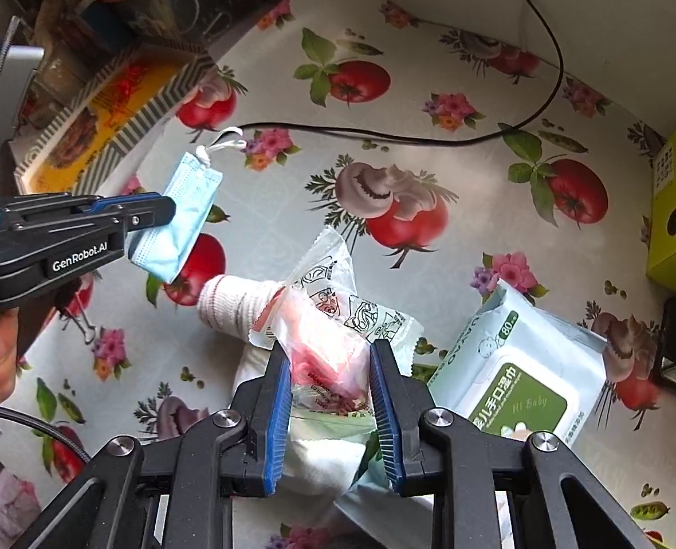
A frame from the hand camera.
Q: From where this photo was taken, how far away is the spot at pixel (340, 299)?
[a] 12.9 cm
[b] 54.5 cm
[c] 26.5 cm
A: a
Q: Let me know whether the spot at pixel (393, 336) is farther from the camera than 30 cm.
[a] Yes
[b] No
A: b
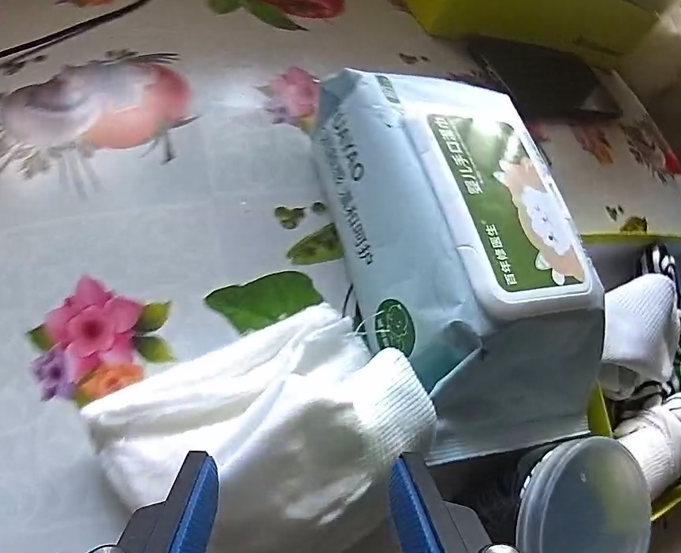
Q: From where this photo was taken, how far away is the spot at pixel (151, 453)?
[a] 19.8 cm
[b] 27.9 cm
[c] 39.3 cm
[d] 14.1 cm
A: d
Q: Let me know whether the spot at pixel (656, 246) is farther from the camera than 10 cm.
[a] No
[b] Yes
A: b
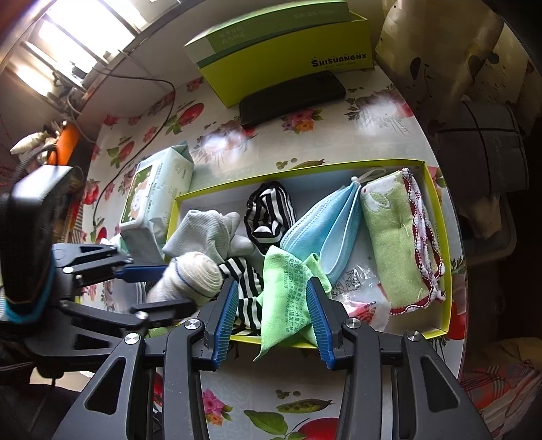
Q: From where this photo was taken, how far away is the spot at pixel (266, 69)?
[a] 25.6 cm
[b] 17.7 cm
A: a
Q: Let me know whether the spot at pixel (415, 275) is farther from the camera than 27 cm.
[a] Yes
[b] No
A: b
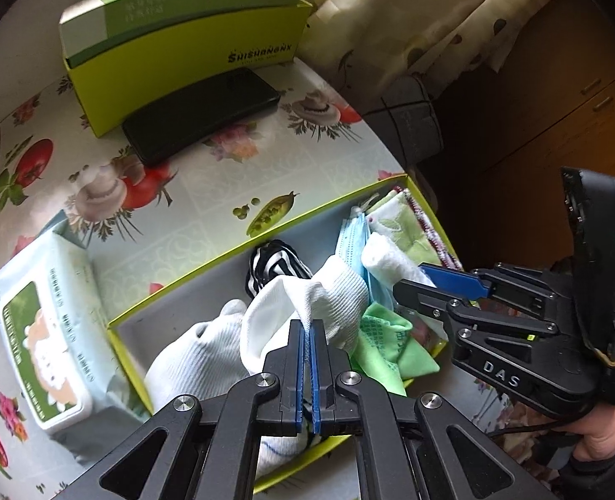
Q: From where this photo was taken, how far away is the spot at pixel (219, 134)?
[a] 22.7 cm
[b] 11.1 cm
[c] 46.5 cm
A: a
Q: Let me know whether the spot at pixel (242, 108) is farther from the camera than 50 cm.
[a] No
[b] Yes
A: a
